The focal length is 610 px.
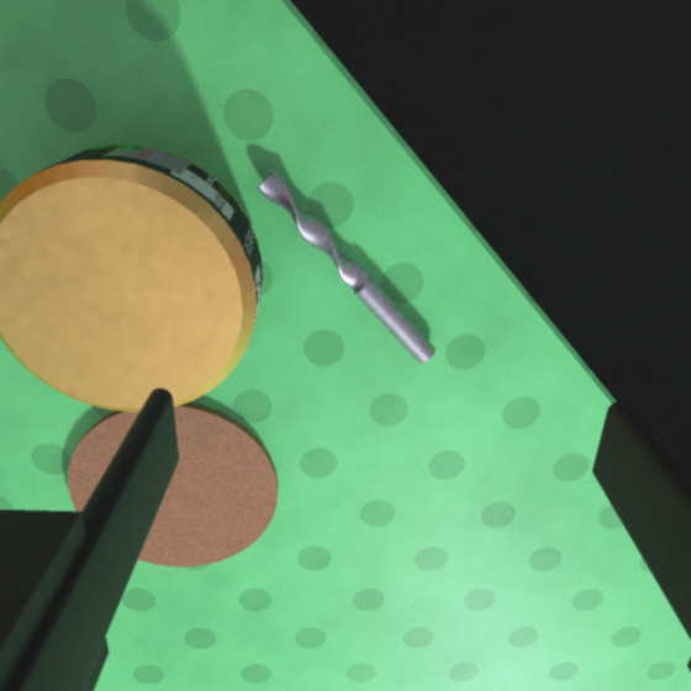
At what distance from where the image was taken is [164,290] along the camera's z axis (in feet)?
0.61

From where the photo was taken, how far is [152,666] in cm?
31.8

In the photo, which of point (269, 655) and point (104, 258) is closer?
point (104, 258)

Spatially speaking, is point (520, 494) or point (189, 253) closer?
point (189, 253)

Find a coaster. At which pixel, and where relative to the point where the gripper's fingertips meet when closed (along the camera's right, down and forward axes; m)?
[202,488], offset (-0.069, 0.044, 0.143)

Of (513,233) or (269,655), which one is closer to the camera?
(269,655)

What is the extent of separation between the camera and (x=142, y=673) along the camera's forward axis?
12.59 inches

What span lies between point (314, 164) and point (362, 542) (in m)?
0.17

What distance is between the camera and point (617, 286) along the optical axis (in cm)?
103.6

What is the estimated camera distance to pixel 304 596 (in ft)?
0.98

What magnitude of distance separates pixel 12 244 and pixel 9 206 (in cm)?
1.1

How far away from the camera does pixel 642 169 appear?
94.7cm

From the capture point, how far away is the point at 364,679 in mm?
331

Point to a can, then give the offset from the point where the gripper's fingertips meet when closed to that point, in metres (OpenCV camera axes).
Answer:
(127, 277), offset (-0.074, -0.037, 0.066)

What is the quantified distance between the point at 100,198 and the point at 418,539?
204 mm

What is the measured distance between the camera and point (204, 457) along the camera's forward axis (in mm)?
254

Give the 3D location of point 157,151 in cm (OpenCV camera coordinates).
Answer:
(-6.0, -6.2, 19.4)

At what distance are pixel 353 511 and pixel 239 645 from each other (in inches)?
4.15

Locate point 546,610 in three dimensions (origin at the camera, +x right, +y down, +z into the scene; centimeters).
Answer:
(10.3, 13.6, 31.3)
